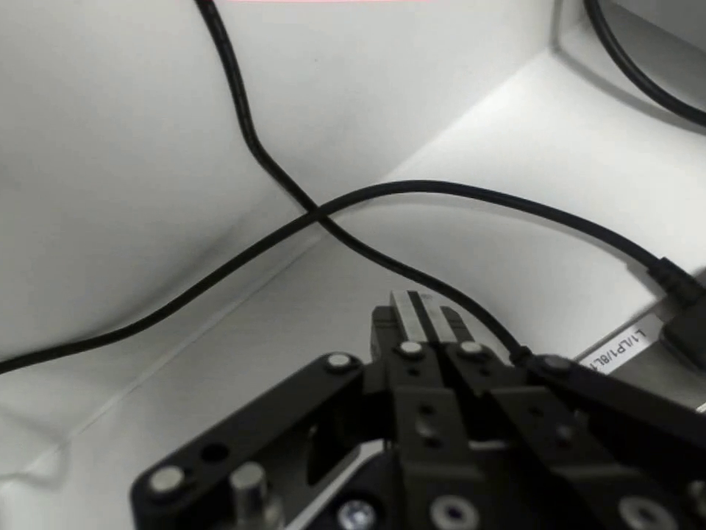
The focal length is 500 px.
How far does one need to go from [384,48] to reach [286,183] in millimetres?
91

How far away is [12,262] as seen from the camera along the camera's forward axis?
0.24 meters

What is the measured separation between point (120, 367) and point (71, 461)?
0.10 metres

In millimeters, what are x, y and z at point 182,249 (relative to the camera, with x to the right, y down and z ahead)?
(-104, -10, 300)

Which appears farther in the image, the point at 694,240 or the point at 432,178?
the point at 432,178

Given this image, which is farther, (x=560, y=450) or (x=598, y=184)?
(x=598, y=184)

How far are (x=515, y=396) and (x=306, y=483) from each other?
0.05 m

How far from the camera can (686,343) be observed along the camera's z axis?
24.0 cm

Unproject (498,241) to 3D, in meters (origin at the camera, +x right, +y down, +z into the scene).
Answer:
(0.087, -0.014, 0.310)

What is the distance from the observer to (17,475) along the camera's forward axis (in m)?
0.40

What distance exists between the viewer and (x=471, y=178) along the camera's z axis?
33.1cm

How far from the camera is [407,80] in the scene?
0.29 meters

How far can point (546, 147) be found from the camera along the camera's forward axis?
12.56 inches

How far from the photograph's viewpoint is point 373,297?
331 millimetres

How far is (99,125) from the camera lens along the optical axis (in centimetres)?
21.6

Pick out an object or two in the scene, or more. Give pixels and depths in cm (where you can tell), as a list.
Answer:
- grey socket plate [660, 372]: 25.9 cm
- printed label [619, 352]: 26.9 cm
- long black cable [145, 322]

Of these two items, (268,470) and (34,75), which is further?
(34,75)

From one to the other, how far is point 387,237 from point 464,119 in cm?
9.4
